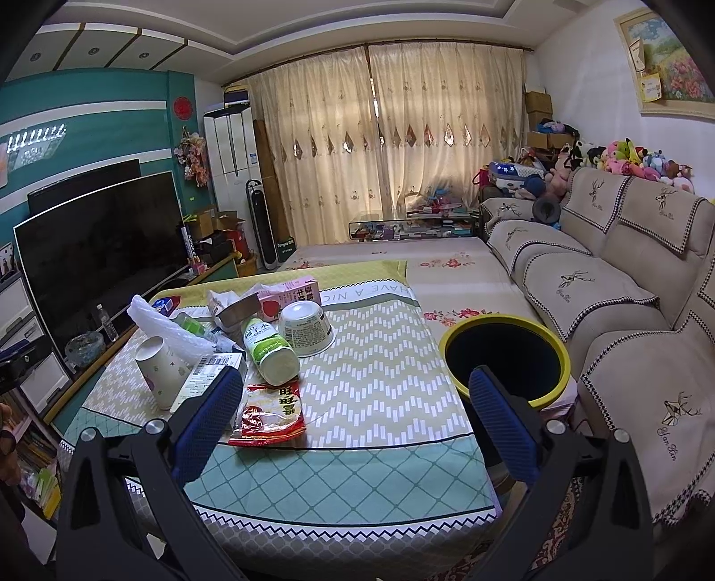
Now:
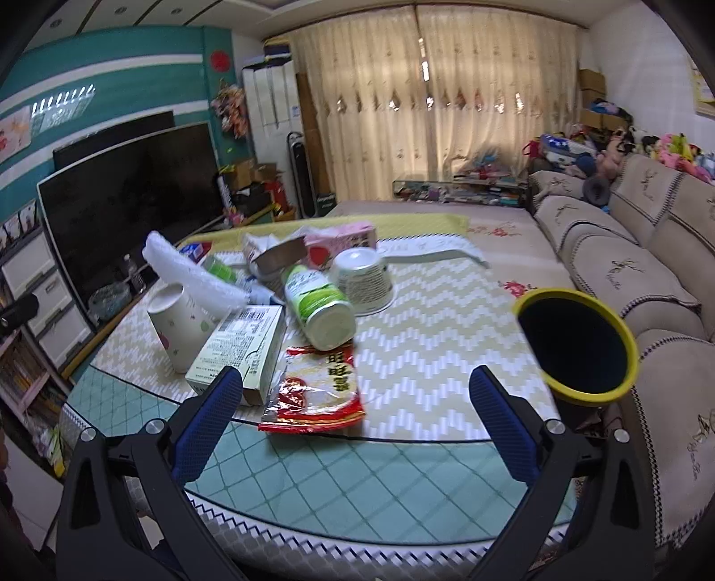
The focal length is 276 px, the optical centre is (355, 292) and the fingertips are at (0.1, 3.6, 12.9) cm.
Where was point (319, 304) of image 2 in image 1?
[269, 350]
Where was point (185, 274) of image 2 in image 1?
[164, 329]
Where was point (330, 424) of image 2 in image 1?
[281, 438]
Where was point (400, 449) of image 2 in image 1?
[335, 455]
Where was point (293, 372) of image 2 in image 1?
[252, 402]
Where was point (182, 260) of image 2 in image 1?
[161, 317]
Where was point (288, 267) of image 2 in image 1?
[246, 320]
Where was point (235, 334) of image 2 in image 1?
[206, 376]
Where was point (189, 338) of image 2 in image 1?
[170, 380]
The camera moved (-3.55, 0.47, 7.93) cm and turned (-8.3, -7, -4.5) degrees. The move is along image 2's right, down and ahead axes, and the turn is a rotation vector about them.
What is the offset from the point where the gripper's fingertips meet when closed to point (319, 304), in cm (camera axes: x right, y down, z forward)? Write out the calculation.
In image 1: (269, 350)
Lens distortion: too large to triangulate
Estimated depth ≈ 26.3 cm
Right of the camera = (x - centre x) · depth / focal length = (319 - 355) · 26.3 / 276 = -3.4 cm
Down from the camera = (y - centre y) · depth / focal length = (304 - 292) · 26.3 / 276 = 1.1 cm
Offset = (right, down, depth) - fingertips = (-3.4, 1.1, 26.3) - (0.1, 3.6, 12.9) = (-3.5, -2.5, 13.4) cm
Between the fingers? no
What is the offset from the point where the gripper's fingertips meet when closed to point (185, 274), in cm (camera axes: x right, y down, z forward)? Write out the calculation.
In image 1: (164, 329)
Lens distortion: too large to triangulate
Estimated depth ≈ 27.0 cm
Right of the camera ≈ -19.2 cm
Down from the camera ≈ -2.0 cm
Offset = (right, down, depth) - fingertips = (-19.2, -2.0, 27.0) - (0.1, 3.6, 12.9) = (-19.3, -5.6, 14.1) cm
Between the fingers? no
